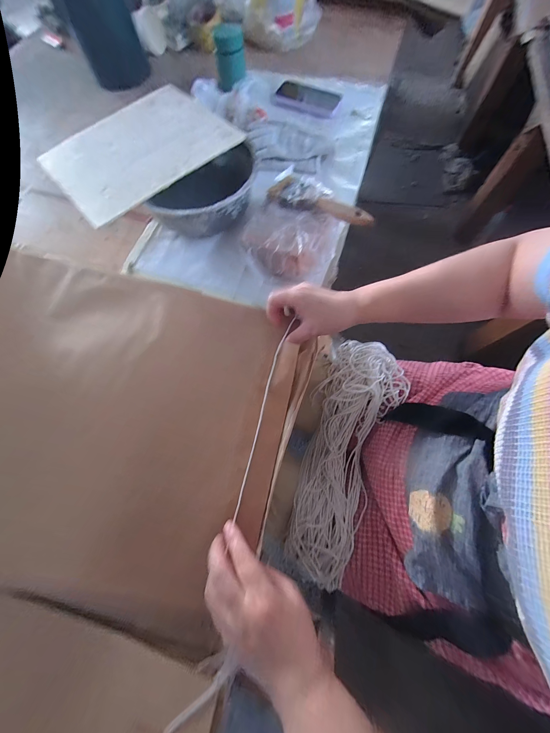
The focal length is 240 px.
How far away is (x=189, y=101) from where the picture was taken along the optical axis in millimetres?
445

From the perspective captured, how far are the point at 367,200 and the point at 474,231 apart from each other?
0.56 metres

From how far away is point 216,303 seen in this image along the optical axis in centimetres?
35.7

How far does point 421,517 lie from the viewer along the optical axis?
25.8cm

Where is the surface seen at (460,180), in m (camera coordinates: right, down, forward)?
(1.009, -1.013, 1.329)

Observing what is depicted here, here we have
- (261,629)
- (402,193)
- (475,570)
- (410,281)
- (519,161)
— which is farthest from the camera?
(402,193)

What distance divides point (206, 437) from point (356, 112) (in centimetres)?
75.8

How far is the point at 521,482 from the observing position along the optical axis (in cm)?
18.0

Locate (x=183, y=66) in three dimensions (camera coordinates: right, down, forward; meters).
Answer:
(-0.247, -0.807, 0.656)

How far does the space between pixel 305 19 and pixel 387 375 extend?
963 mm

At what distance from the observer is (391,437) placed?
0.35 meters

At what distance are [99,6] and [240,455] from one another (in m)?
0.97

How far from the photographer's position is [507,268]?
0.28m

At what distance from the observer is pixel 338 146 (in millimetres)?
493

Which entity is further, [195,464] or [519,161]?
[519,161]

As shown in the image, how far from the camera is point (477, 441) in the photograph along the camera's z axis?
261 millimetres

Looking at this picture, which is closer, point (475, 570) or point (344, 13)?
point (475, 570)

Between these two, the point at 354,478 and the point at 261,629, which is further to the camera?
the point at 354,478

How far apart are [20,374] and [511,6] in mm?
2161

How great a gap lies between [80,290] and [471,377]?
576 millimetres

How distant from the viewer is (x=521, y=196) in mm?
987

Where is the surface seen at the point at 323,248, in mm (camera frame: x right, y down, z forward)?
(76, -186, 384)

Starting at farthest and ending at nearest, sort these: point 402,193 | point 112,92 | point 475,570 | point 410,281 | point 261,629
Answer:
point 402,193
point 112,92
point 410,281
point 475,570
point 261,629
